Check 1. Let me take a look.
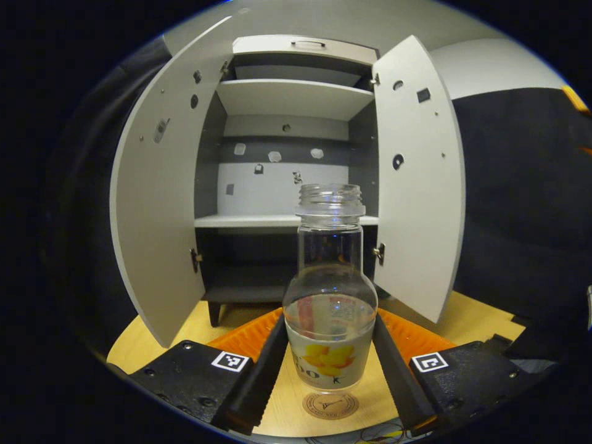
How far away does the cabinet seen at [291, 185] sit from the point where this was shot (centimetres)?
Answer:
68.6 cm.
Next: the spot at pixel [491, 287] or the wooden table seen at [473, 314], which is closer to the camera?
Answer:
The wooden table seen at [473, 314].
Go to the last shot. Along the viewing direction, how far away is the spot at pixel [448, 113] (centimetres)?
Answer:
21.0 cm.
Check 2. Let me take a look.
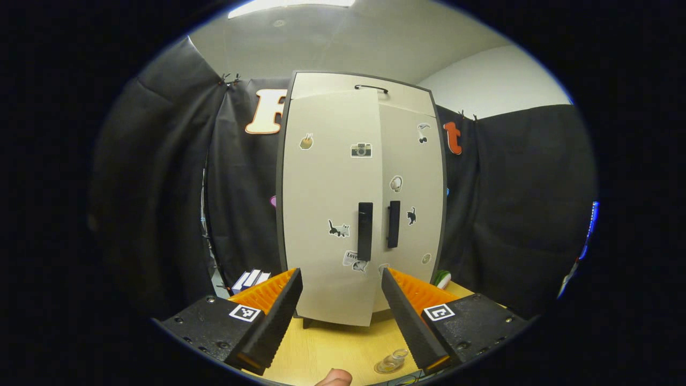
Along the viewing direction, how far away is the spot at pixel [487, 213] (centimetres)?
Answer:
83.5 cm.
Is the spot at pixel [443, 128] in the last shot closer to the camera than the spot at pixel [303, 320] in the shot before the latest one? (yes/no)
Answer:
No.
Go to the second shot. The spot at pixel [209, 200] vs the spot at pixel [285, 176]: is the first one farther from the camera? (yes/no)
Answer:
Yes.
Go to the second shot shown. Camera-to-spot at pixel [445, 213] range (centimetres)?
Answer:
47.2 cm.
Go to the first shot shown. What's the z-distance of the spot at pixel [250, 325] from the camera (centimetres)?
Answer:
11.1 cm.
